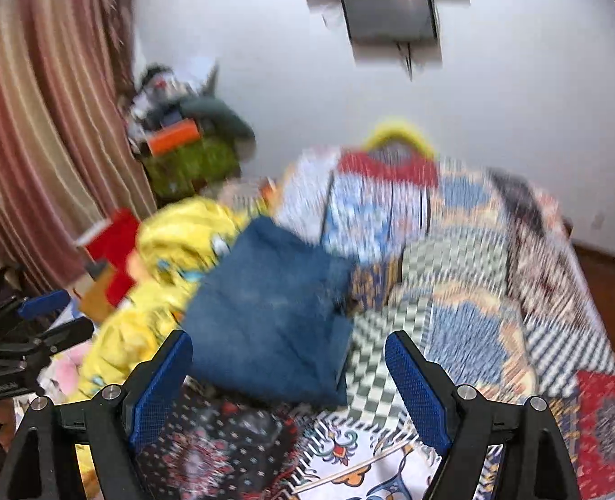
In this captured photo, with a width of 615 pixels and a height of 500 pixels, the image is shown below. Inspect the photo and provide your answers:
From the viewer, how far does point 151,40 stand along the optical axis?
1252mm

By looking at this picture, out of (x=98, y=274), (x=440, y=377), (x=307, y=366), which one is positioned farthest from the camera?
(x=98, y=274)

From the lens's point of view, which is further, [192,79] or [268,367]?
[192,79]

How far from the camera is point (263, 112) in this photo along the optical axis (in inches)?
54.92

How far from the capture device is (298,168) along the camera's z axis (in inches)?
24.80

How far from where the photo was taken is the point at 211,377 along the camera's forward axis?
0.883 feet

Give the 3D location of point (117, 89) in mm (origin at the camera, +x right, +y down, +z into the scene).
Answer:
(-1176, -1046, 1254)

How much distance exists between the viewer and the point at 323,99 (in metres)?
1.232

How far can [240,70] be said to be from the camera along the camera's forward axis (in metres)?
1.264

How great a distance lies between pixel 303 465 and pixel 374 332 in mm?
178

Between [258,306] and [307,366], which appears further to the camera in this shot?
[258,306]

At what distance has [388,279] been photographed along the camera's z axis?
43.5 cm

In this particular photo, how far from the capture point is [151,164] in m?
1.344

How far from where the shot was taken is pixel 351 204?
55.3 cm

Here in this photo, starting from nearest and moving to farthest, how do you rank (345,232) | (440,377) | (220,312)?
(440,377), (220,312), (345,232)

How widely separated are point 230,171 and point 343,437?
1.593 metres

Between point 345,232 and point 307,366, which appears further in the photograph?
point 345,232

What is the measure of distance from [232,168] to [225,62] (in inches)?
25.81

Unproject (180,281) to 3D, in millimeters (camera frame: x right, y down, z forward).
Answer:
(-213, 51, 434)

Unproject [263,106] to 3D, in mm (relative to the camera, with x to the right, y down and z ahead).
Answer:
(-229, -784, 1369)

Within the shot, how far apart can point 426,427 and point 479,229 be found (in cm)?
47.6

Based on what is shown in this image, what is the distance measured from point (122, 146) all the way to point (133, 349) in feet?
4.796

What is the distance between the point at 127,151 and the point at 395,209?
1533mm
